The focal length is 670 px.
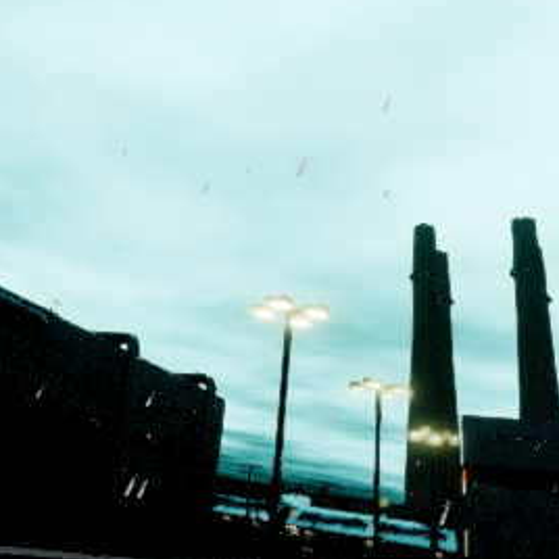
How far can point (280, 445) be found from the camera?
21099 millimetres

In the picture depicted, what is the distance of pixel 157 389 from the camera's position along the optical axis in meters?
59.5

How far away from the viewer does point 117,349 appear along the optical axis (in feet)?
178

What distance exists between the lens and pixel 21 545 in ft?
144

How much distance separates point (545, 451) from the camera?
39.3 metres

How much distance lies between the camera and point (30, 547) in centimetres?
4457

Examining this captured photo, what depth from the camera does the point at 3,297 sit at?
4049 cm
